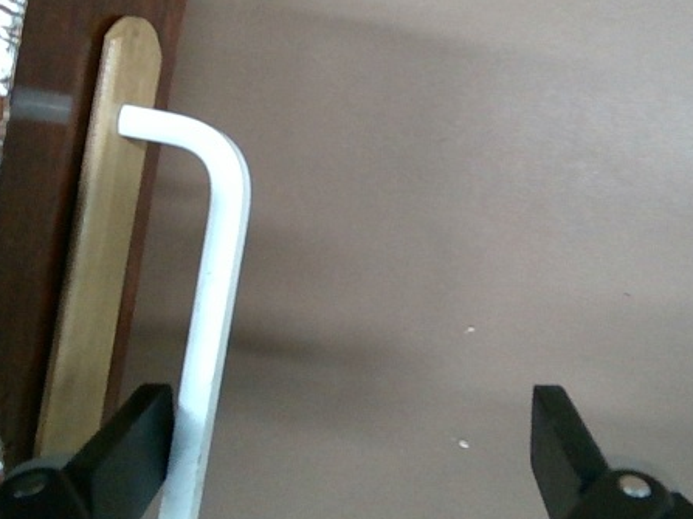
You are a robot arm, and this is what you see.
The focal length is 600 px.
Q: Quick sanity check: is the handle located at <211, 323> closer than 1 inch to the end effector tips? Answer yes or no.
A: no
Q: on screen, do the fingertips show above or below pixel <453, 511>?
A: above
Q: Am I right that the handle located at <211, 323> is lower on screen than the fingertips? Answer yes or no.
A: no
